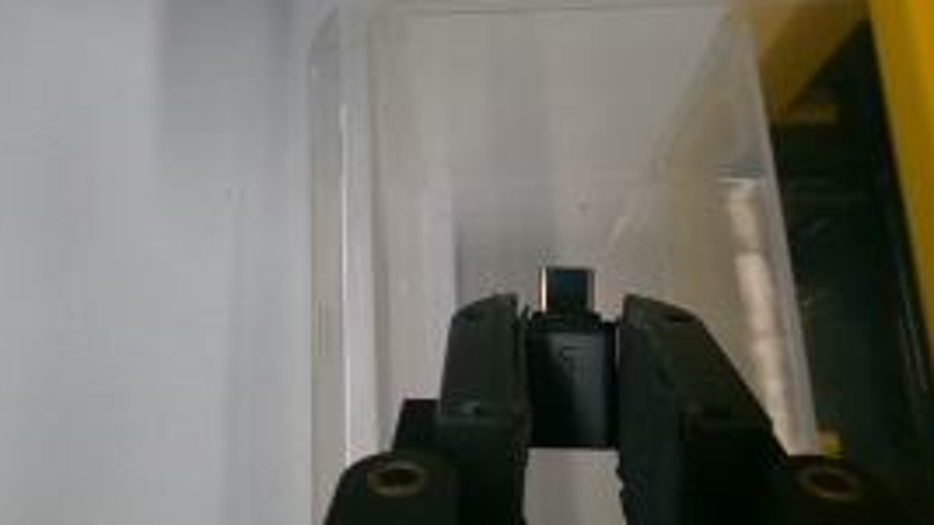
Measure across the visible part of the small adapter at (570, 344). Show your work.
True size ≈ 2.5 cm
Endpoints: (570, 267), (570, 446)
Apparent size = 446 - 267 = 179 px
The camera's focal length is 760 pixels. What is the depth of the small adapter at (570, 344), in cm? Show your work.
Distance = focal length × true size / apparent size = 760 × 2.5 / 179 = 10.6 cm
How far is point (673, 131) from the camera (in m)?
0.181
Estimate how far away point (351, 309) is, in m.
0.120
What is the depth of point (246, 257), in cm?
22.9
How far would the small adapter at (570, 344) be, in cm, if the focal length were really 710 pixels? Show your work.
Distance = focal length × true size / apparent size = 710 × 2.5 / 179 = 9.9 cm
